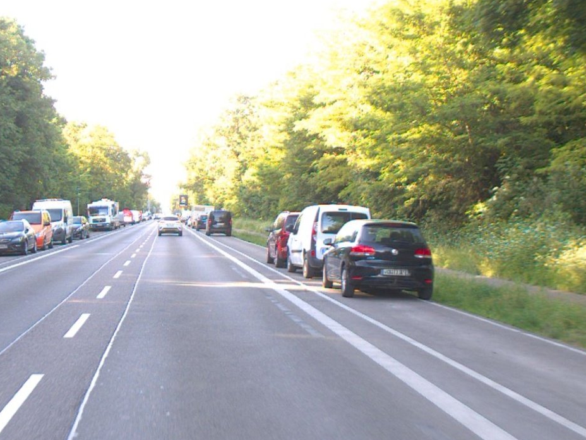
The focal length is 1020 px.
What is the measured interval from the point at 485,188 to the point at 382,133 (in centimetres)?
438

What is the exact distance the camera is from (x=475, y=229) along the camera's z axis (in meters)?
34.8

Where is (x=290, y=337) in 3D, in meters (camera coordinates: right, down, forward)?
(-0.04, 1.38, 12.56)

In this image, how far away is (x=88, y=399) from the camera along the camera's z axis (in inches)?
324

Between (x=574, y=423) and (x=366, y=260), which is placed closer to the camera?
(x=574, y=423)

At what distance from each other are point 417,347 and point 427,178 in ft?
105

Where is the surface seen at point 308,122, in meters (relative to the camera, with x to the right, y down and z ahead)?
(0.87, -5.40, 59.88)

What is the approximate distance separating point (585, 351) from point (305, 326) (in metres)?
3.61

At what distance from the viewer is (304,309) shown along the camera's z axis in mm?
16436

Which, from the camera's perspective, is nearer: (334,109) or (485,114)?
(485,114)

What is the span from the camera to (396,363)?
35.2 ft

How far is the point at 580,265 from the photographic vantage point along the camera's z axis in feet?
75.7

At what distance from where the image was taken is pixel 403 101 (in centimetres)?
3828

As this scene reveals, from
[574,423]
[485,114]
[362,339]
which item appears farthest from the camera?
[485,114]

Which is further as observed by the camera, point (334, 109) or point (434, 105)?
point (334, 109)

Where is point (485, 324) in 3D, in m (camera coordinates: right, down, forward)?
(2.70, 1.41, 14.78)

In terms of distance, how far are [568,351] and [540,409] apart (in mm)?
3899

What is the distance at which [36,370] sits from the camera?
32.1ft

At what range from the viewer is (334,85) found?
199 feet

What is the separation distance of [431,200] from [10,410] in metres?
41.6

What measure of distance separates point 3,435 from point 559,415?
4.27 meters

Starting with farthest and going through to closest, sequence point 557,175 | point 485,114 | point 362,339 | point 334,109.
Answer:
1. point 334,109
2. point 485,114
3. point 557,175
4. point 362,339

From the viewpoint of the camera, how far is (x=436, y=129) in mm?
38839
